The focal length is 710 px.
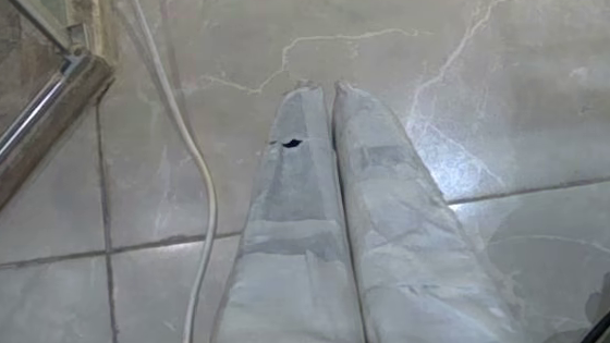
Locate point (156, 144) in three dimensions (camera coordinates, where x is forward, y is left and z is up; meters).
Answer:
(0.632, 0.138, 0.023)

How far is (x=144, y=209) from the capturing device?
614 millimetres

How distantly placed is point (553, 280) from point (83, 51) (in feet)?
1.465

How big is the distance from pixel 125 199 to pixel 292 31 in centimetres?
21.9

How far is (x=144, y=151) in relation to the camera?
24.80 inches

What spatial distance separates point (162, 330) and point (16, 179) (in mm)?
183

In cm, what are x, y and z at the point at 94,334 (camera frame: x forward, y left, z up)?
(58.1, 17.9, -13.8)

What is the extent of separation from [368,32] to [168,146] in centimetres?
21.4

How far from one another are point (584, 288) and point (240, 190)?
0.991ft

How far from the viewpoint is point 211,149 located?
634 millimetres

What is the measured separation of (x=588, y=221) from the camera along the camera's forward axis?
0.617 m

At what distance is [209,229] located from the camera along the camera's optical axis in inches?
24.09

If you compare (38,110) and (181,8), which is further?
(181,8)

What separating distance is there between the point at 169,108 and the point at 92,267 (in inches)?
6.22

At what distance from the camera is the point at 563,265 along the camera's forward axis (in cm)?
60.8

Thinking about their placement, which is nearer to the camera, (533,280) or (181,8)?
(533,280)

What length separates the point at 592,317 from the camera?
0.597 metres

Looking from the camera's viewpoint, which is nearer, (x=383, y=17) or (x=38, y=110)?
(x=38, y=110)

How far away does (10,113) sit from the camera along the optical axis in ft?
1.942

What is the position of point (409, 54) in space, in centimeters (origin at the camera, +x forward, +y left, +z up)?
(65.3, -9.2, 10.5)

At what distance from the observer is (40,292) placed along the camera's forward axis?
0.587 metres
